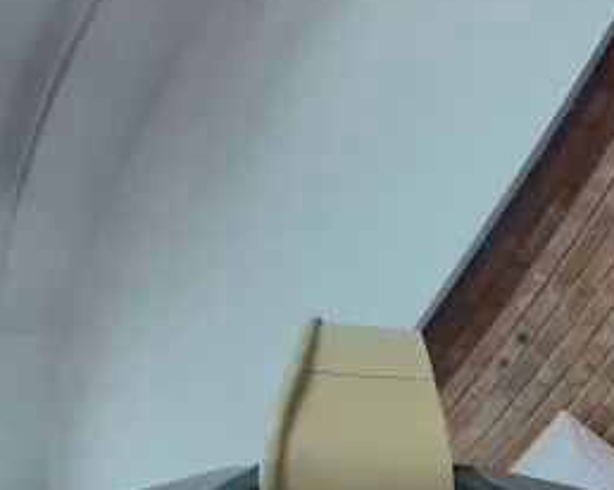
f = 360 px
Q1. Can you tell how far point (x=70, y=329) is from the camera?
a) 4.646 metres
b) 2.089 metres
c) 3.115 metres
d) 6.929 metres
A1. b)

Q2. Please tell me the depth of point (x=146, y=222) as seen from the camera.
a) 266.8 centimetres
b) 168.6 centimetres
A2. b)

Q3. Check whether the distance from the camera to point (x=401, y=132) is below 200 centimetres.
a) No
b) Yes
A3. b)

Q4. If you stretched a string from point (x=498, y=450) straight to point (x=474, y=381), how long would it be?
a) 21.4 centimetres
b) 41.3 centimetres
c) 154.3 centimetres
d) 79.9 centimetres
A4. a)

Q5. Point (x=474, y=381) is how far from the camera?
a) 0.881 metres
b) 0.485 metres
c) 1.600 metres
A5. a)

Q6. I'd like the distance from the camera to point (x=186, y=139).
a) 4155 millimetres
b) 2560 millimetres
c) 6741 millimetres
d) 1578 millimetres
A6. d)

